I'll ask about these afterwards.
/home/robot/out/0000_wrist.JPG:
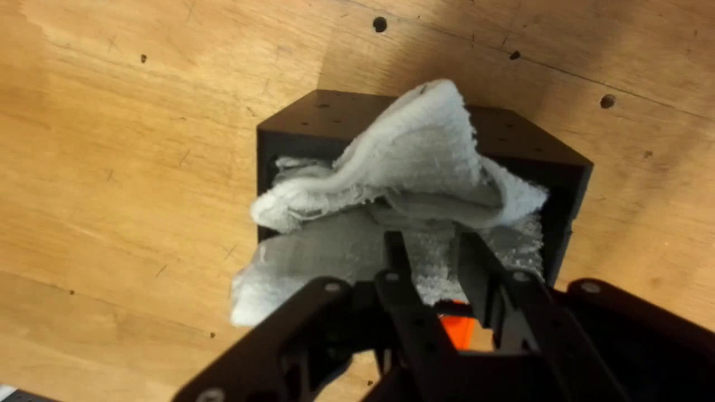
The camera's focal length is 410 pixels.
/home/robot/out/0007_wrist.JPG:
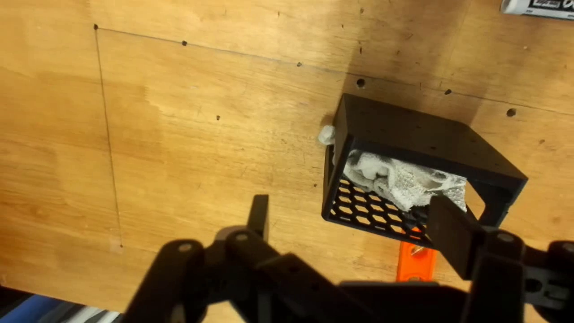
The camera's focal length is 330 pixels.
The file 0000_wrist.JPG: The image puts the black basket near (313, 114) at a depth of 8 in.
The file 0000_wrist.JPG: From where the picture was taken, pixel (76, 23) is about 11 in away.
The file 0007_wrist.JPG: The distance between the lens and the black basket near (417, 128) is 11 in.
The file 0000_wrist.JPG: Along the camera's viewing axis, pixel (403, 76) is 11 in out.
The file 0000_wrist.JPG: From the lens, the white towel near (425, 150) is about 5 in away.
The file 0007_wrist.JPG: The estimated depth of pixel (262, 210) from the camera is 6 in.
